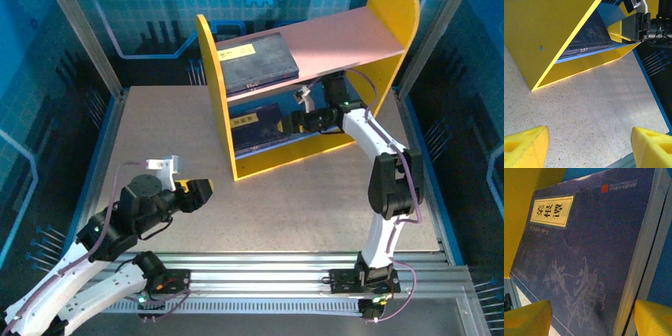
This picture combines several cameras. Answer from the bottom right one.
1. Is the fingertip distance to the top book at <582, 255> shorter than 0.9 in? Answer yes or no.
No.
